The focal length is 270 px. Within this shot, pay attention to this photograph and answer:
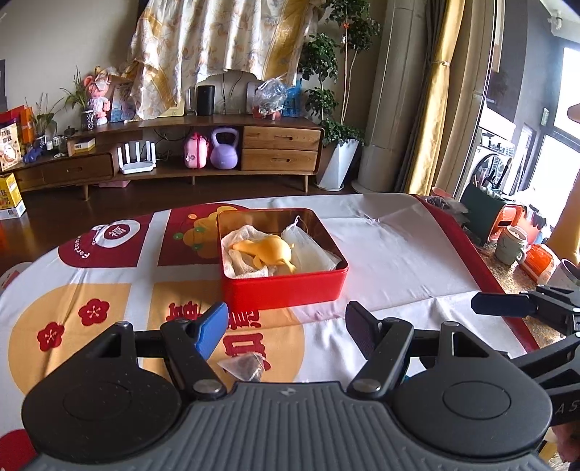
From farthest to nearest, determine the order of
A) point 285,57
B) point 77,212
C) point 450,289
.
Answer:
1. point 285,57
2. point 77,212
3. point 450,289

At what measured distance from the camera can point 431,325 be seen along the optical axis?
369 millimetres

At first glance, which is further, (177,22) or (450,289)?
(177,22)

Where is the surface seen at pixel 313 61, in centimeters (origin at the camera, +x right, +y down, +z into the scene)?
(16.4, -111.4, 141.4)

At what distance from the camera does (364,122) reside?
1786mm

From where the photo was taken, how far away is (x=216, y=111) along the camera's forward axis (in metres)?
1.686

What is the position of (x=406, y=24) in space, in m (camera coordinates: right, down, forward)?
(0.773, -1.395, 1.190)

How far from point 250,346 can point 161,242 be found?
0.271m

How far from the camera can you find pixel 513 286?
1.560ft

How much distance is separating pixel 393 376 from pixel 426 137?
179.6cm

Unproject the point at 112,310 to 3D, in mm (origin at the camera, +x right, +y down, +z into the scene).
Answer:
(-251, 100, 323)

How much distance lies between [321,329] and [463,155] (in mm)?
1763

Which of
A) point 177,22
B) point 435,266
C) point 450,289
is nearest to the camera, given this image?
point 450,289

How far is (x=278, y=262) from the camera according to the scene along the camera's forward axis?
15.52 inches

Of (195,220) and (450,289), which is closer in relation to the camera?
(450,289)

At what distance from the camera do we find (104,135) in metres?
1.341

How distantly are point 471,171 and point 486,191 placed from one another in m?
1.386

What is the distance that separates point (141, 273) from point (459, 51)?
6.577 ft

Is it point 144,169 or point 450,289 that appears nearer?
point 450,289

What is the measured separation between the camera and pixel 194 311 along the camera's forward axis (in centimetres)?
35.1

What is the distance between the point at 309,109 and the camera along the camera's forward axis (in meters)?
1.653

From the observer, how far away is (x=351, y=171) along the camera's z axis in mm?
2051

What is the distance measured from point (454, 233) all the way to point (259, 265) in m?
0.448
